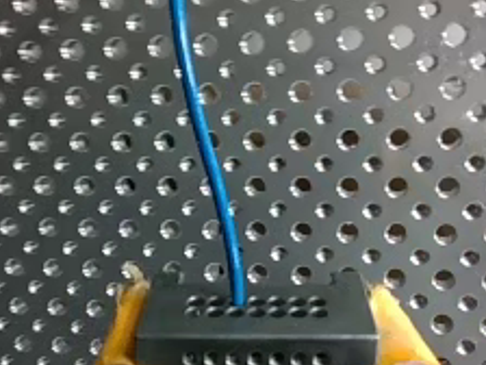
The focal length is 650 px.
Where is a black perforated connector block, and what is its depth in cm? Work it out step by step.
Pixel: (302, 331)
Edge pixels: (139, 324), (374, 324)
Apparent size = 374 - 139 = 235 px
True size ≈ 4.2 cm
Depth = focal length × true size / apparent size = 650 × 4.2 / 235 = 11.6 cm
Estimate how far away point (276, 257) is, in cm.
29.3
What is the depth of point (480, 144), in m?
0.263
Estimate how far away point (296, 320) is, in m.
0.119
